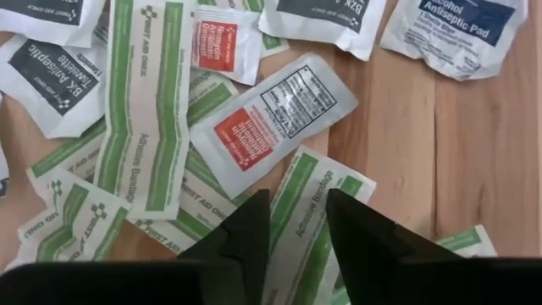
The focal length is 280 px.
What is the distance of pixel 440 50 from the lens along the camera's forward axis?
0.315ft

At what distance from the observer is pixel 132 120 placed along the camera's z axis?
0.092 meters

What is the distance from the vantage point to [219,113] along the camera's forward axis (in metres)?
0.095

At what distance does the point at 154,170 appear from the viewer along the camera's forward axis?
9.2 cm

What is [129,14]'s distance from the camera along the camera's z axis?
91 millimetres

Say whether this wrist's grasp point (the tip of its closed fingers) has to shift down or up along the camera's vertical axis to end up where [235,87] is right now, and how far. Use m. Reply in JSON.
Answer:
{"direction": "up", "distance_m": 0.041}

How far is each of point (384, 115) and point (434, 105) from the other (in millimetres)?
20

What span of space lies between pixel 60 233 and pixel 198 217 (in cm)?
4.8

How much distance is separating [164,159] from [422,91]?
9.5 centimetres

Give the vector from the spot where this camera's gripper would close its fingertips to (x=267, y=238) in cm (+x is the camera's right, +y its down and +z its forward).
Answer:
(-1.3, 0.9, -2.2)

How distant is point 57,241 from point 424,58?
14.3 cm

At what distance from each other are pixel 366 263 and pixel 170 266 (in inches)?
2.10

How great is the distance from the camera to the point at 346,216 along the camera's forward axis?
0.083 meters

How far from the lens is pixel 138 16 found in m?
0.091

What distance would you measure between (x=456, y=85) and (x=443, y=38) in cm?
1.8

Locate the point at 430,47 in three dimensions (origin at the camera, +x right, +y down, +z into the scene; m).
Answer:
(0.055, -0.037, 0.096)

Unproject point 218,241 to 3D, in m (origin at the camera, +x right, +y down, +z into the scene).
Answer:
(-0.013, 0.021, 0.065)

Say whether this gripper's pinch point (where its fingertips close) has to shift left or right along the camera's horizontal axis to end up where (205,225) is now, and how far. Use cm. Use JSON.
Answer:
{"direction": "left", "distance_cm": 3.4}

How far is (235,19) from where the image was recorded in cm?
9.5

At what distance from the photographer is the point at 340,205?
89 millimetres

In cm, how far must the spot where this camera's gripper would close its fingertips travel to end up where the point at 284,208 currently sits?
1.6

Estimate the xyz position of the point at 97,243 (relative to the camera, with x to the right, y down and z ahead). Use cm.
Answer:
(-6.1, 3.1, 9.3)
